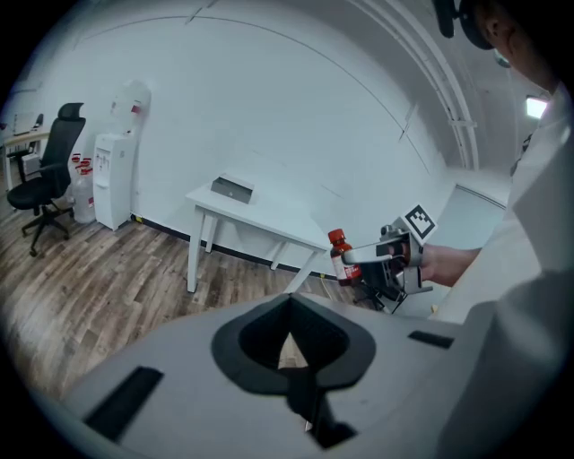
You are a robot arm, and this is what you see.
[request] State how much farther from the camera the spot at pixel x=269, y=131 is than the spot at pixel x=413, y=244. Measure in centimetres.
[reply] 73.7 cm
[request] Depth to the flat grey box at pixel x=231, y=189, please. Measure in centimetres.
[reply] 69.7 cm
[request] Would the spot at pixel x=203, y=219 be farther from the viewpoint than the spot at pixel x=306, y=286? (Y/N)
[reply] N
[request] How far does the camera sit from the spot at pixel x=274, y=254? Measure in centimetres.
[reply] 143.6 cm
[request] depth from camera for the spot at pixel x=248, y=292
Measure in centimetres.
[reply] 108.2 cm
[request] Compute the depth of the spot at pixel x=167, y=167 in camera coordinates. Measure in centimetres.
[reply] 86.7 cm
